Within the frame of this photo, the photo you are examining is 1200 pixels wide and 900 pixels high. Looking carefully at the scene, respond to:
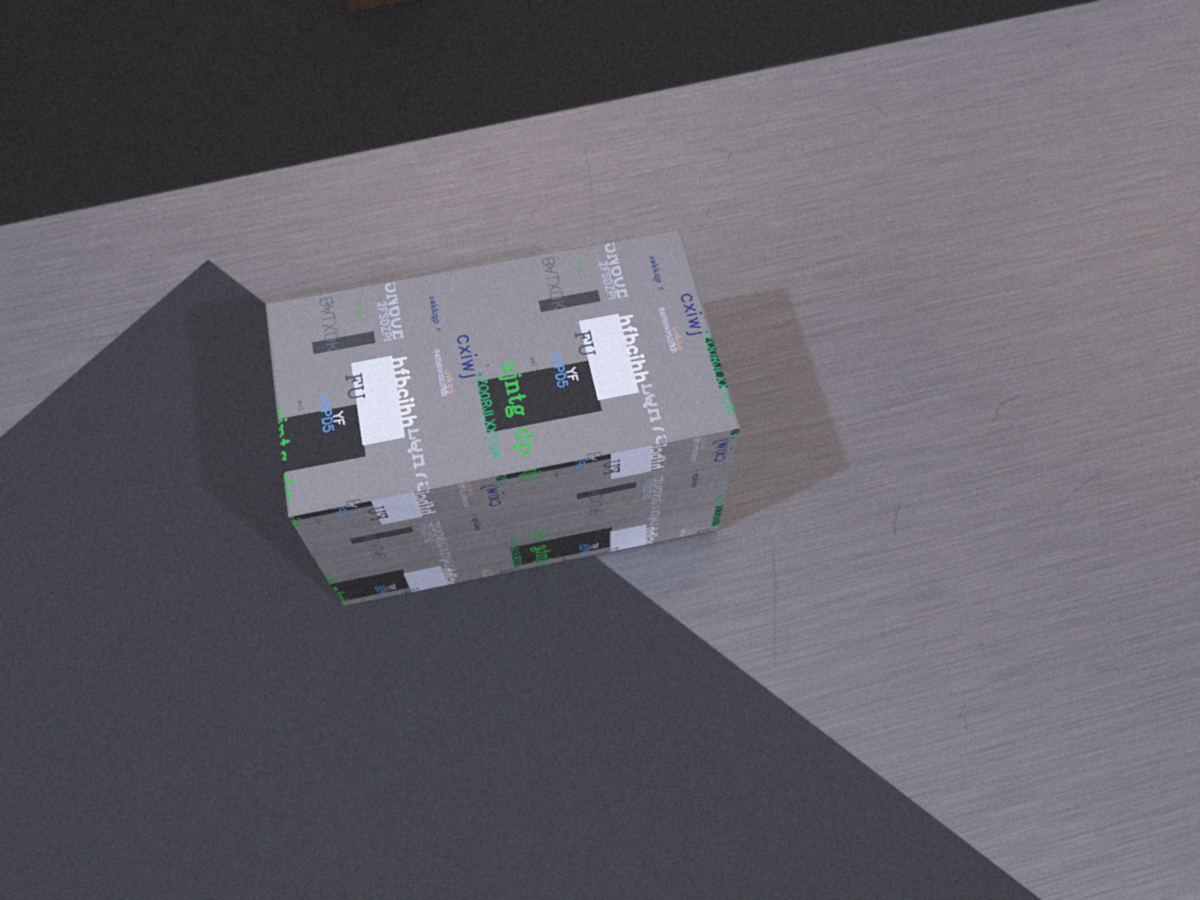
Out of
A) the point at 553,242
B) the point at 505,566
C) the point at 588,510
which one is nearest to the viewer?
the point at 588,510

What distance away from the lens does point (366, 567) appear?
0.353 metres

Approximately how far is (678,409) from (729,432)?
15 millimetres

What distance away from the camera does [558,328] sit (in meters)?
0.337

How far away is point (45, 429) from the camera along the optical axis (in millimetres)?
407

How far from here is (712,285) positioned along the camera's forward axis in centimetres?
43.3

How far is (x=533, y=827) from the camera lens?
0.347m

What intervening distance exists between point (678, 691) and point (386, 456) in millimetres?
119

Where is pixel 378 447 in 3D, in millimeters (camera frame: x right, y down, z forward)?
(-60, -1, 320)

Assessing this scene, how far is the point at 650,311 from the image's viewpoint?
0.339 m

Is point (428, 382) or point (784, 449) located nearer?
point (428, 382)

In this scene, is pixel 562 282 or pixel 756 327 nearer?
pixel 562 282

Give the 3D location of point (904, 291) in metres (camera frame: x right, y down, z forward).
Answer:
(0.111, -0.058, 0.431)

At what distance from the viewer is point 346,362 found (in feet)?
1.089

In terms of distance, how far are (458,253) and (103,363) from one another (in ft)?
0.433

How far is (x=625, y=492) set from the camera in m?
0.345

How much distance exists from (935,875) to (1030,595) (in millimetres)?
95

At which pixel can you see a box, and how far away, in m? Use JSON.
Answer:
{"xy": [501, 416], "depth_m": 0.324}
